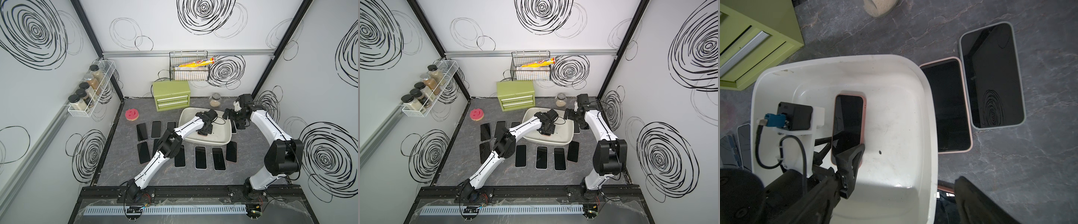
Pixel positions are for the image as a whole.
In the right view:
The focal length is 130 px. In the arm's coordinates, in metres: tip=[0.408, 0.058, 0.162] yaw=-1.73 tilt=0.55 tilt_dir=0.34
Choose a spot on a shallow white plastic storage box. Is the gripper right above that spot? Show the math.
Shallow white plastic storage box: at (930, 116)
Going straight down, the gripper lands at: (918, 141)
Gap right in the picture ≈ 0.023 m
Gap up in the picture ≈ 0.046 m
Picture right, in the arm's axes = (cos(yaw), sin(yaw)) = (cos(-1.73), sin(-1.73)) = (-0.159, -0.987)
Picture up, in the arm's axes = (-sin(yaw), cos(yaw)) = (0.987, -0.159)
Move = gap right × picture right + gap up × picture up = 0.023 × (-0.159, -0.987) + 0.046 × (0.987, -0.159) = (0.042, -0.030) m
Target = tip + move = (0.408, 0.058) + (0.042, -0.030) = (0.450, 0.028) m
Distance to move = √(0.042² + (-0.030)²) = 0.052 m
Lined up (within 0.02 m)? 0.052 ≥ 0.02, so no
